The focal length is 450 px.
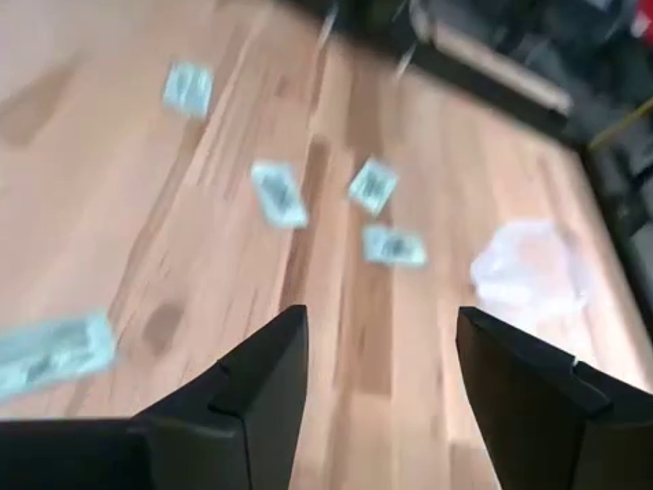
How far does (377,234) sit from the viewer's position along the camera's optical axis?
14.62 inches

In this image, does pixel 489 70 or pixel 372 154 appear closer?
pixel 372 154

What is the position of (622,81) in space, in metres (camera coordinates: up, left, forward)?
(1.142, -2.067, 2.989)

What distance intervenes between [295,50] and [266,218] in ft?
0.801

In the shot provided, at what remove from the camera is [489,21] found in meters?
2.894

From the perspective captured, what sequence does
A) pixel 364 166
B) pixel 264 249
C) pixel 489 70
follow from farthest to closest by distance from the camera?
pixel 489 70
pixel 364 166
pixel 264 249

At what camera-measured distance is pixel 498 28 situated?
289.2 centimetres

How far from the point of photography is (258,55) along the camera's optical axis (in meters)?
0.449

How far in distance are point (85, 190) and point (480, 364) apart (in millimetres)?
274

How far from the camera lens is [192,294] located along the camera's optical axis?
274 mm

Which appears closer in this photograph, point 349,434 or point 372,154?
point 349,434

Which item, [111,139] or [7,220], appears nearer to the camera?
[7,220]

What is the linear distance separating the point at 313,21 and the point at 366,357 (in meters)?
0.422

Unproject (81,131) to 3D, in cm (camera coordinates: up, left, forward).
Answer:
(7.7, 16.6, 30.8)

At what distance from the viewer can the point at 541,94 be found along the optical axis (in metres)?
0.687

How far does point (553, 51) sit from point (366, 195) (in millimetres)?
3287

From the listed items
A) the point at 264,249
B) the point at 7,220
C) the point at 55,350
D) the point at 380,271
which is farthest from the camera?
the point at 380,271

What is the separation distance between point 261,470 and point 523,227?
0.467 metres

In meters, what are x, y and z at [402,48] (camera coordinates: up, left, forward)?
(0.251, -0.098, 0.565)

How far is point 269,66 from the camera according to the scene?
44.6 cm

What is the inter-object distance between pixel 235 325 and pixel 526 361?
221 millimetres

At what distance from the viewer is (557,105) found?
68.8 cm

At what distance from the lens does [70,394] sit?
0.217m
